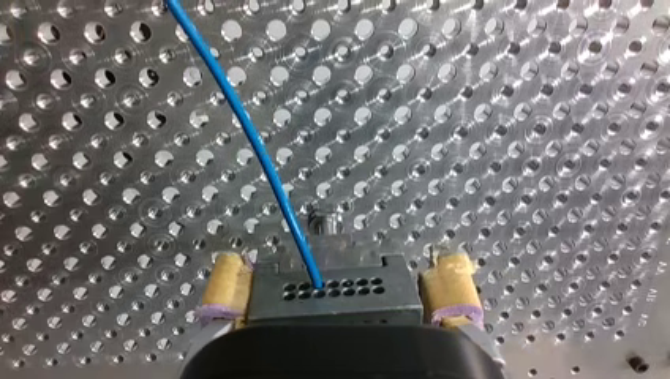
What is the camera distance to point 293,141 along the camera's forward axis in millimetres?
239

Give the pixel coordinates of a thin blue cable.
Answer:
(253, 142)

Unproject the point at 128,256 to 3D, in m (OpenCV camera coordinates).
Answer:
(-0.114, 0.030, 0.262)

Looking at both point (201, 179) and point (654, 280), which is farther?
point (654, 280)

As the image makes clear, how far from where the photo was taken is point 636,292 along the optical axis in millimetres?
296

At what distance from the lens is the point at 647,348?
0.318 meters

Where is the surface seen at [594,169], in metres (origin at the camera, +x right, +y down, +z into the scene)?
(0.138, -0.018, 0.256)

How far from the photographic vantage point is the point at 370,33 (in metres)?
0.218

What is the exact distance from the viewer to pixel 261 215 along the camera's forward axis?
25.6 centimetres

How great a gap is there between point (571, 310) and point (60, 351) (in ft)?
1.033

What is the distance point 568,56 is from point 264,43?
0.144 m

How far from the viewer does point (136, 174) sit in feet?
0.792

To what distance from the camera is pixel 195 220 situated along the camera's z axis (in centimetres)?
25.5

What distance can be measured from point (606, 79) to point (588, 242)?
95 millimetres

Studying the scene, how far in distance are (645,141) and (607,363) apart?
0.526ft

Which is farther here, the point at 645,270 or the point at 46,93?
the point at 645,270

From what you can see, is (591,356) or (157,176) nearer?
(157,176)

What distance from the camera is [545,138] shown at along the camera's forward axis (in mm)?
246
